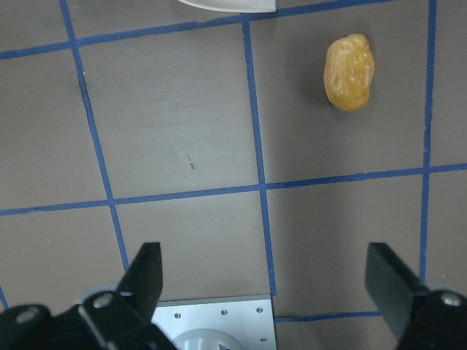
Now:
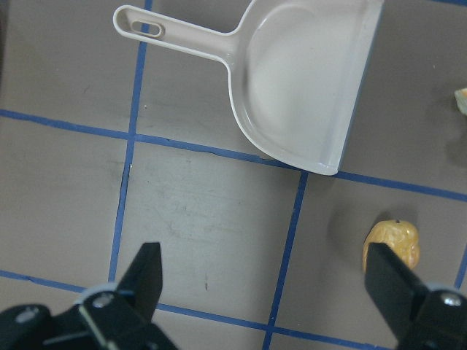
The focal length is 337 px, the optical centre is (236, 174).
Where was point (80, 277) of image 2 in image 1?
[79, 191]
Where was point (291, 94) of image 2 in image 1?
out of view
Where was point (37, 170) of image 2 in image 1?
[4, 105]
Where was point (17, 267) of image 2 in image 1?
[23, 199]
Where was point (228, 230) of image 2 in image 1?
[193, 105]
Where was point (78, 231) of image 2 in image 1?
[61, 150]
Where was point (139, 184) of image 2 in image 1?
[97, 89]
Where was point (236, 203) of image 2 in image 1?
[191, 76]
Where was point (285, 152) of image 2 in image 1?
[221, 8]
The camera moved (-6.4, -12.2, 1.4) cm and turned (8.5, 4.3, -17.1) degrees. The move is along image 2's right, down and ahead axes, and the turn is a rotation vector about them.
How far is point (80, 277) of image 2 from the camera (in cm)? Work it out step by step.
Match in image 1: (79, 191)
Lens distortion: small
Corrected for the turn = (79, 191) rotated by (-8.5, -4.3, 17.1) degrees = (40, 189)
Parallax in y = 189 − 277 = -88 px
Pixels from centre = 189 − 174 = 15 px
Depth = (focal length × move down − pixels from centre × move ahead) ÷ parallax = (337 × (-12.2) − 15 × 1.4) ÷ (-88) = (-4111.4 − 21) ÷ (-88) = -4132.4 ÷ (-88) = 47.0 cm
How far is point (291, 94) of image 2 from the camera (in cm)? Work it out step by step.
Match in image 1: out of view, so can't triangulate
Estimated depth ≈ 44.6 cm
